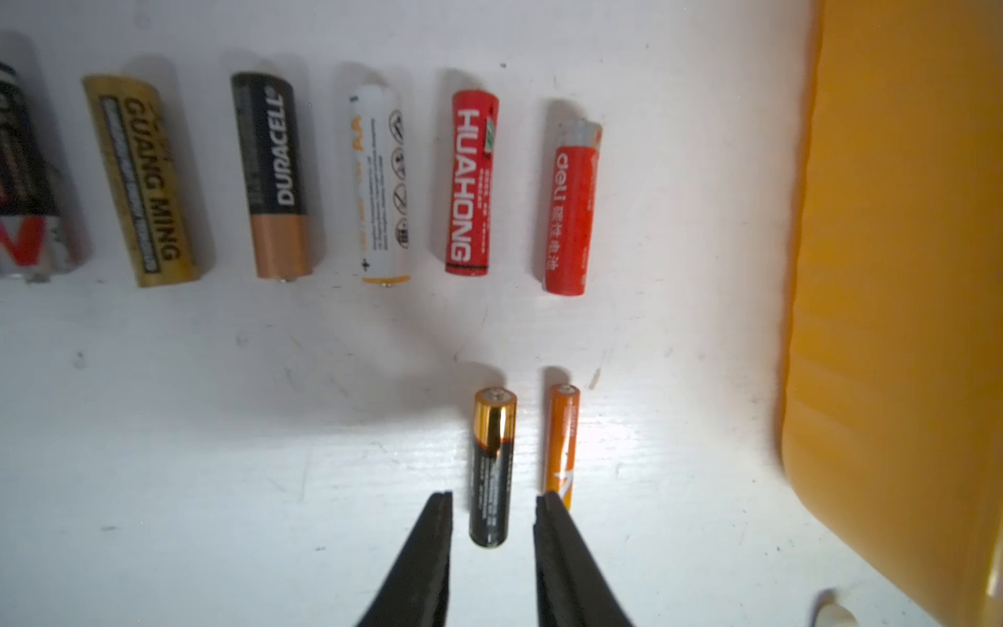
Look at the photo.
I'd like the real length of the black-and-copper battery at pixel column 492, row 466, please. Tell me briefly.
Estimated 50 mm.

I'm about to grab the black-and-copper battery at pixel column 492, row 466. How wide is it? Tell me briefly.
Best guess: 13 mm.

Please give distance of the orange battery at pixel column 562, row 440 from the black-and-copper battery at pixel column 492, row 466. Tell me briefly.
It's about 25 mm.

